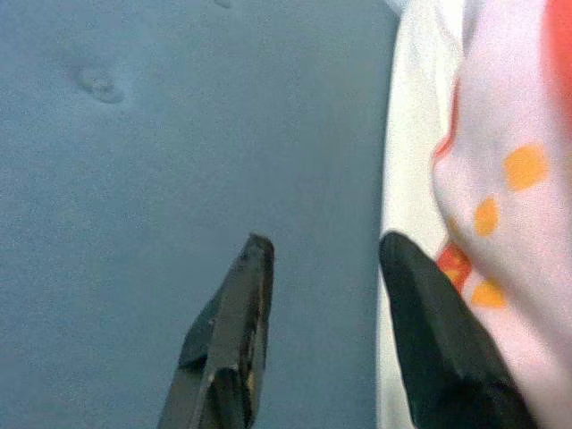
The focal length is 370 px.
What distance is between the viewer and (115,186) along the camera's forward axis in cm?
21.3

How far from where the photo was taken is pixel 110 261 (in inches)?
7.68

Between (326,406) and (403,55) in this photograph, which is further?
(403,55)

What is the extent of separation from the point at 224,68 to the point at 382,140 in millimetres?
204

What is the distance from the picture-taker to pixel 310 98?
14.65 inches

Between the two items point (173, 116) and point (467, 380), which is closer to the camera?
point (467, 380)

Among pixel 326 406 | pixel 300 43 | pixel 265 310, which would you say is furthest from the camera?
pixel 300 43

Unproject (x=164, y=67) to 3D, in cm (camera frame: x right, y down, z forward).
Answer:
(-9.2, -10.9, 27.3)

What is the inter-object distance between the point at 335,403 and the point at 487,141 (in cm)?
21.0

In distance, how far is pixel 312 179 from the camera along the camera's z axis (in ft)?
1.06

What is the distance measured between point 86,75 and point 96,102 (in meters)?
0.02

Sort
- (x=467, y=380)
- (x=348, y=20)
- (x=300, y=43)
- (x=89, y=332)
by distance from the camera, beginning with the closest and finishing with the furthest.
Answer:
(x=467, y=380)
(x=89, y=332)
(x=300, y=43)
(x=348, y=20)

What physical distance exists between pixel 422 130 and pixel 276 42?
7.22 inches

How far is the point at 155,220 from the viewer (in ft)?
0.72

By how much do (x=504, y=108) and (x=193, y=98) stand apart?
23.4cm

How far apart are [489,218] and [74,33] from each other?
268 mm

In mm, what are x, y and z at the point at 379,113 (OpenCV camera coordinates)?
(112, -124, 451)

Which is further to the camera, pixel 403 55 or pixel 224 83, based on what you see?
pixel 403 55

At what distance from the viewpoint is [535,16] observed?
0.270 feet

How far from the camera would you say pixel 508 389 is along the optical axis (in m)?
0.06

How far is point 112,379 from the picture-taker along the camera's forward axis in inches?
6.88

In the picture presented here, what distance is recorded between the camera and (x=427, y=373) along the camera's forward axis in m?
0.07

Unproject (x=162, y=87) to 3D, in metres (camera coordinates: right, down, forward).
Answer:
(-0.091, -0.091, 0.264)
